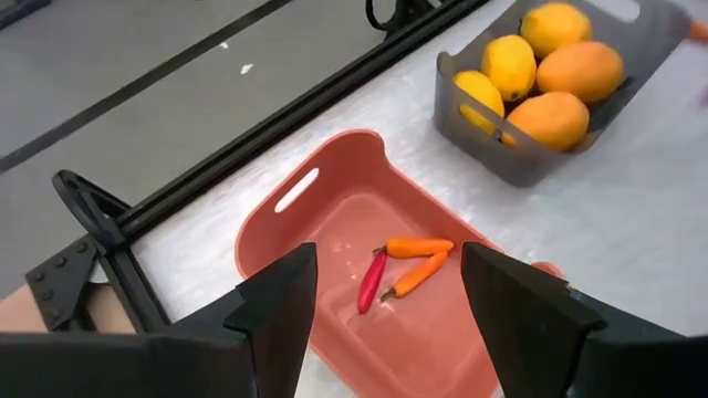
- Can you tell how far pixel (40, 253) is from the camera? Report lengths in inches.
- 50.9 in.
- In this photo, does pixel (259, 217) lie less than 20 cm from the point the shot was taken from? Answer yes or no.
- No.
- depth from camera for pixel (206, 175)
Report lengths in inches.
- 13.5 in.
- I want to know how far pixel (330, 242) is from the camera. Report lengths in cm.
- 32.3 cm.
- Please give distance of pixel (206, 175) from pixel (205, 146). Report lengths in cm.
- 114.1 cm.
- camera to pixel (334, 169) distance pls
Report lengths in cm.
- 30.2 cm.
